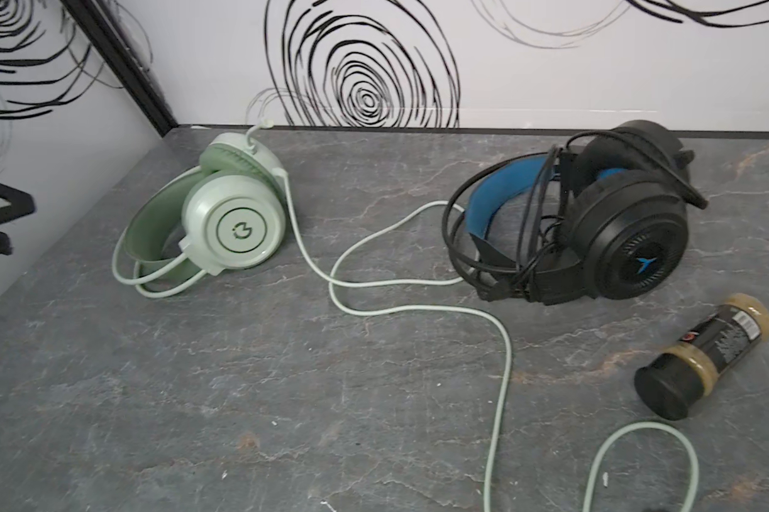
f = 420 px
Work out which of the bottle and the mint-green headphones at x=226, y=198 is closer to the camera. -> Of the bottle and the mint-green headphones at x=226, y=198, the one in front from the camera's view is the bottle.
How long is the bottle please? -> The physical length of the bottle comes to roughly 11.1 cm.
How much distance separates the camera from the black headphones at x=603, y=249? -> From the lens, the black headphones at x=603, y=249 is about 32.0 cm away.
